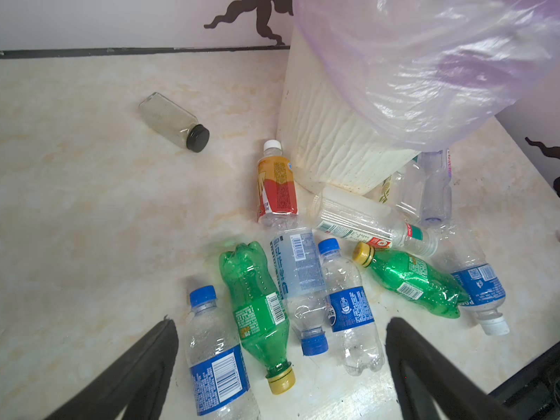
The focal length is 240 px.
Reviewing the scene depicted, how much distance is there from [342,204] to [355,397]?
234 mm

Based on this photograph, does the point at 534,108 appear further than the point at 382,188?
Yes

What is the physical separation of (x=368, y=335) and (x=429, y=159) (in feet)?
1.07

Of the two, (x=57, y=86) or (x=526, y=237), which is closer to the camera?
(x=57, y=86)

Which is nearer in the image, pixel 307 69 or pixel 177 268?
pixel 307 69

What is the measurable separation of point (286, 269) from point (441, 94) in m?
0.23

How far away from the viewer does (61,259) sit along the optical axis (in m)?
0.30

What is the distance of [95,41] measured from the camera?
0.44 meters

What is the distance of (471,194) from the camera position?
492 mm

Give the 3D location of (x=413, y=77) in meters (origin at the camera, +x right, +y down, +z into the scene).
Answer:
(0.104, -0.097, 0.180)

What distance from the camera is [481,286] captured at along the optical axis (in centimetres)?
34.4

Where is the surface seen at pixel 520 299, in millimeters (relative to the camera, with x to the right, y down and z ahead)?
(422, 147, 419)

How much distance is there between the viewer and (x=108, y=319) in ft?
0.93

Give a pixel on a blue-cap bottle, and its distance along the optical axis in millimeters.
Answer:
(218,374), 239 millimeters

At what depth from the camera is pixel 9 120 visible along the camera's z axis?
34.8 centimetres

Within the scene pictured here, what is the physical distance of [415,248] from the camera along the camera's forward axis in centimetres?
37.1

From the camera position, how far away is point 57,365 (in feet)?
0.85

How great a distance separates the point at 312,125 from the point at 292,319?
8.94 inches
